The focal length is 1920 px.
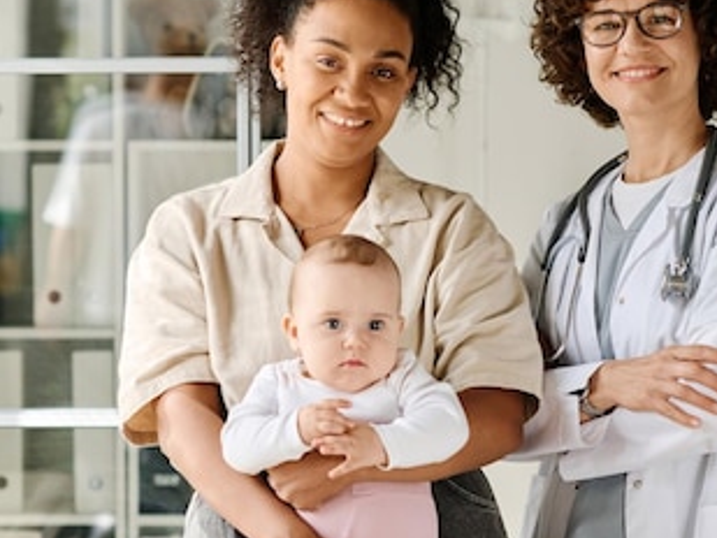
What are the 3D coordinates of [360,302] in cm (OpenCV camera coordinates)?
(0, 4, 204)

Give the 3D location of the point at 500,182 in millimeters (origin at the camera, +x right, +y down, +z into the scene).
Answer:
(314, -193, 4291)

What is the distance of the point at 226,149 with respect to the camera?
3.53 m

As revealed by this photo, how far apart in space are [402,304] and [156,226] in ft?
1.03

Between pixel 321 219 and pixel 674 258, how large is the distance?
426 mm

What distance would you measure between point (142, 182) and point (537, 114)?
3.63ft

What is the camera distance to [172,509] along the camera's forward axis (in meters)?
3.58

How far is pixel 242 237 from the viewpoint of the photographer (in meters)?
2.22

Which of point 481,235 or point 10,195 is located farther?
point 10,195

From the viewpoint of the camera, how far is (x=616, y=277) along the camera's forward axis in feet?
7.81

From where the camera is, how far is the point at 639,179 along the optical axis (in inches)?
95.4

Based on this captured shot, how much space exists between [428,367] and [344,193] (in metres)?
0.23

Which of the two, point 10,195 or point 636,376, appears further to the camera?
point 10,195

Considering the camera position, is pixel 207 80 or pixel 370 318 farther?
pixel 207 80

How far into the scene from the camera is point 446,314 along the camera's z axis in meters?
2.18

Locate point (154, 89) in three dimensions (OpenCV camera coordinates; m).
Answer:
(-0.38, -0.33, 3.53)

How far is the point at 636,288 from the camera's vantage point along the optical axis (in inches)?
92.6

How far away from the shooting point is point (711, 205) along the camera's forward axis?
2327 mm

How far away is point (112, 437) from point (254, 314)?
144 cm

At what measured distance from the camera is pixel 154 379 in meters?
2.18
